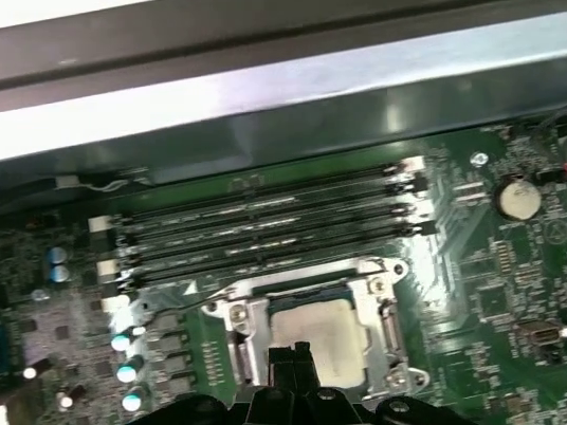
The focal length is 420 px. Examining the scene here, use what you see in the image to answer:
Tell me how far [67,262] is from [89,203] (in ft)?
0.10

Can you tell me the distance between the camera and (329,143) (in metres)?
0.18

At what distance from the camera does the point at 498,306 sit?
8.51 inches

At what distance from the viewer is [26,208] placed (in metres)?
0.19

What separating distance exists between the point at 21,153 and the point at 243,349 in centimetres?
16.3

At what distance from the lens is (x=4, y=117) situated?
0.191ft

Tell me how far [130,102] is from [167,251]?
0.502 ft

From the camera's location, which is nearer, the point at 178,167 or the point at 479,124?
the point at 178,167

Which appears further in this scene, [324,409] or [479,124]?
[479,124]

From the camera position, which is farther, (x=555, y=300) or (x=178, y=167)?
(x=555, y=300)

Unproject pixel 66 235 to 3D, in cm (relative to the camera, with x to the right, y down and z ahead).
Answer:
(-10.7, 1.1, 20.3)

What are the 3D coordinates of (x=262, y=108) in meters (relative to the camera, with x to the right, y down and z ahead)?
(-0.003, -0.015, 0.061)

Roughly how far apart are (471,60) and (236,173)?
0.15 metres

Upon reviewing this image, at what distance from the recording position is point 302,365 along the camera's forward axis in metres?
0.14

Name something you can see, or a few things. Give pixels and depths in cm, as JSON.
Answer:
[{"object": "cpu cover", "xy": [245, 315], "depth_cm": 20.3}, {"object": "case wall", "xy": [269, 81], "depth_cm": 6.1}]

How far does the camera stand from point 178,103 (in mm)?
60

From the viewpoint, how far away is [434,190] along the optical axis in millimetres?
215

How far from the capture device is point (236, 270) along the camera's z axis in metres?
0.21
